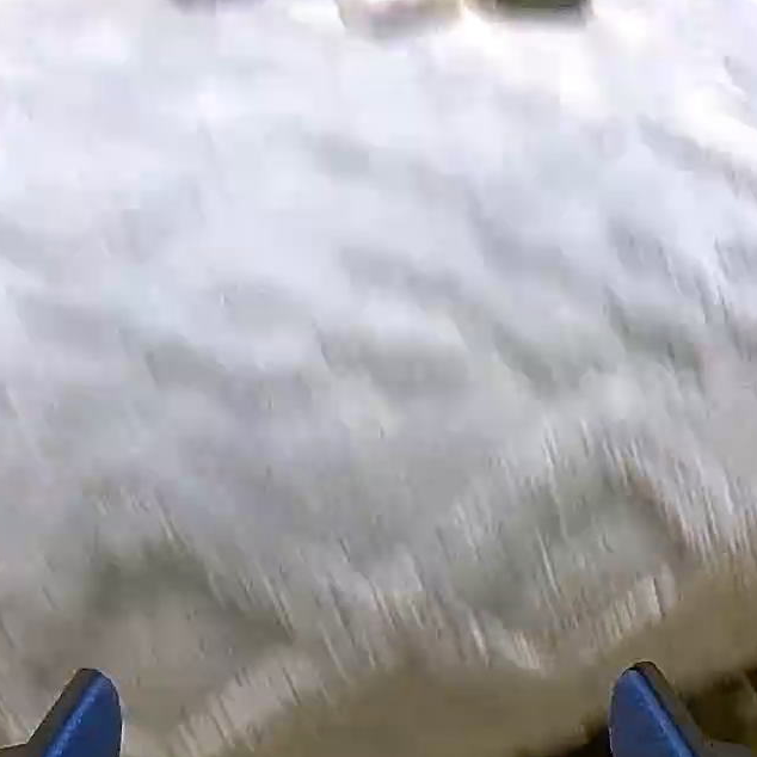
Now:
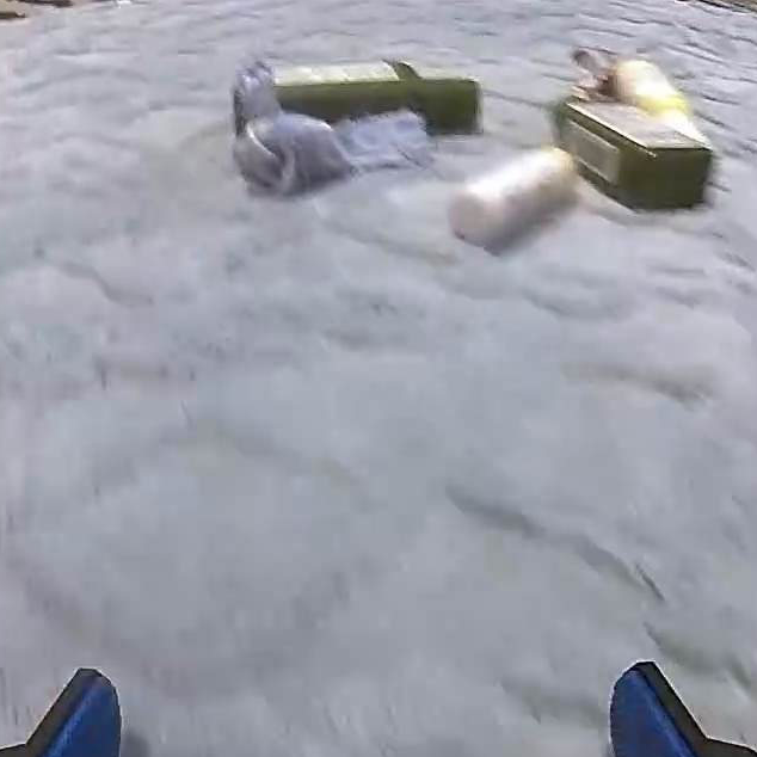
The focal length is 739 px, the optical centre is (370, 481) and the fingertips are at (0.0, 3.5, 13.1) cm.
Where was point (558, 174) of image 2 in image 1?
out of view
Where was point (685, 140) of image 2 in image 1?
out of view
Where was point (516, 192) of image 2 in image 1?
out of view
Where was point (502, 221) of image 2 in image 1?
[383, 11]
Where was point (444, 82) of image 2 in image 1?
out of view
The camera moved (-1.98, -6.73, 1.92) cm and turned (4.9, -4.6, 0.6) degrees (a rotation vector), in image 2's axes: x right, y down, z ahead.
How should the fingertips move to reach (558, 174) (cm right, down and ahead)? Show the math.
Match in image 1: out of view, so can't triangulate
Depth by eye: about 24.4 cm
Right of the camera: about 6.8 cm
Down from the camera: about -11.1 cm
From the fingertips = (right, down, depth) - fingertips = (6.8, -11.1, 24.4) - (0.0, 3.5, 13.1) = (6.8, -14.6, 11.3) cm
Would closing now pinch that exact spot? no
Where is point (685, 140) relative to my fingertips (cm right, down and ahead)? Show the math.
Match in image 1: out of view, so can't triangulate
Depth by eye: about 24.4 cm
Right of the camera: about 12.2 cm
Down from the camera: about -13.2 cm
From the fingertips = (right, down, depth) - fingertips = (12.2, -13.2, 24.4) - (0.0, 3.5, 13.1) = (12.2, -16.7, 11.3) cm
Would closing now pinch that exact spot? no
